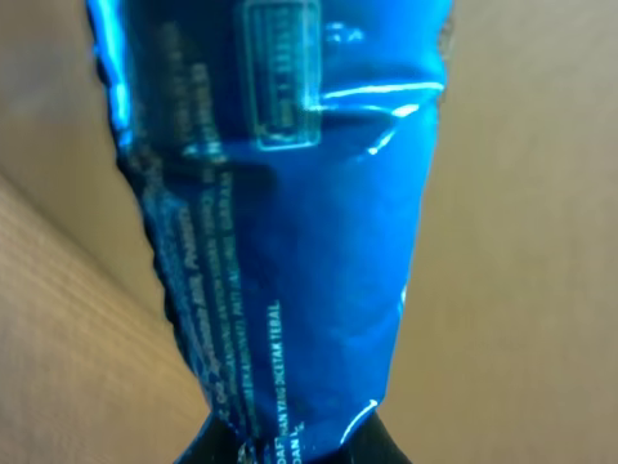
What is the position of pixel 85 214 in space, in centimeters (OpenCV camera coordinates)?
(-14.6, -1.1, 26.6)

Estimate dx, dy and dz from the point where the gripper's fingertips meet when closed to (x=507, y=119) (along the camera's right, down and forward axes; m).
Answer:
(0.110, -0.095, 0.131)

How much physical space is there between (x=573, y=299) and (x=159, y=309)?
1.028 feet

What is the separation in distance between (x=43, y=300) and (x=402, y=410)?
12.88 inches

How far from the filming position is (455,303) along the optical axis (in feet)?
1.043

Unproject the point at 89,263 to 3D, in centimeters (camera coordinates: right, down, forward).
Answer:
(-15.5, 2.2, 28.9)

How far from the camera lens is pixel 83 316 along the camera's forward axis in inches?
10.68

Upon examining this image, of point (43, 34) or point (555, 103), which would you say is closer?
point (43, 34)

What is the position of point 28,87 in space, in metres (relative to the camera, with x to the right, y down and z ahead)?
(-0.148, -0.077, 0.213)

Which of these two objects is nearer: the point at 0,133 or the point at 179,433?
the point at 0,133

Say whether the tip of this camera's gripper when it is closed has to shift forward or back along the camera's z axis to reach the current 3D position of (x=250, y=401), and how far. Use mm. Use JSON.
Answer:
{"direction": "back", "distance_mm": 36}

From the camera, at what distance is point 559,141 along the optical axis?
0.234 metres

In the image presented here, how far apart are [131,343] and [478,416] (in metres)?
0.331

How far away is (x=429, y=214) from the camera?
26.5 cm

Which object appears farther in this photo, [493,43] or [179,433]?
[179,433]

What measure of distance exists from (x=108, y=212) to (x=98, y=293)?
0.063m

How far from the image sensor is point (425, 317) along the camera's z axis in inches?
12.90

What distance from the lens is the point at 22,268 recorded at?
0.243 metres

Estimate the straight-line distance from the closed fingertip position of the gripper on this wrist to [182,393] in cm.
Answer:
27.7

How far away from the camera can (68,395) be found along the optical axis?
244mm

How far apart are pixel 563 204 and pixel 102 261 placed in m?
0.307

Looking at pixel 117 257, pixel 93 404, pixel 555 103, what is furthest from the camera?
pixel 117 257

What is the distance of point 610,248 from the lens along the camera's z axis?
28.1 cm

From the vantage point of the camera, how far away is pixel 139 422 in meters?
0.286

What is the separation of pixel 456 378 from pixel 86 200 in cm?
33.3

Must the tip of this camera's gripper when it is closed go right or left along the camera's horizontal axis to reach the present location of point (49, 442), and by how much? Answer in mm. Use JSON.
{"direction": "left", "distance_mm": 140}

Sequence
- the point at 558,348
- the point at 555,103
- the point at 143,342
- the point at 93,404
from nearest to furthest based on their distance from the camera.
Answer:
1. the point at 555,103
2. the point at 93,404
3. the point at 143,342
4. the point at 558,348
